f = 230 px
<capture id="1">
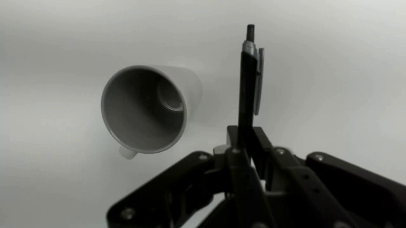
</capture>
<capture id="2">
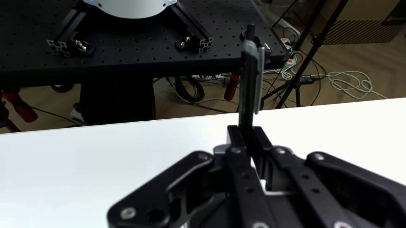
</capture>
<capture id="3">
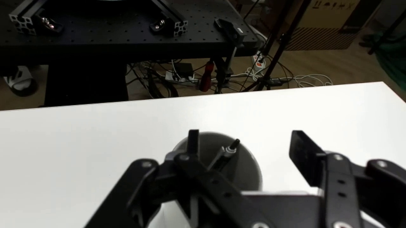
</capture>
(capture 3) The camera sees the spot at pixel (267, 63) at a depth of 188.6 cm.
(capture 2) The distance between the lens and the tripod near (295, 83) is 99.4 cm.
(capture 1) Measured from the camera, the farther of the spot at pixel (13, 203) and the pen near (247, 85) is the spot at pixel (13, 203).
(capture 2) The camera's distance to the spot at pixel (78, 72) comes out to 40.5 cm.
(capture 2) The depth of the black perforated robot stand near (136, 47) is 44.9 cm.
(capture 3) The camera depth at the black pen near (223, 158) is 20.9 cm.
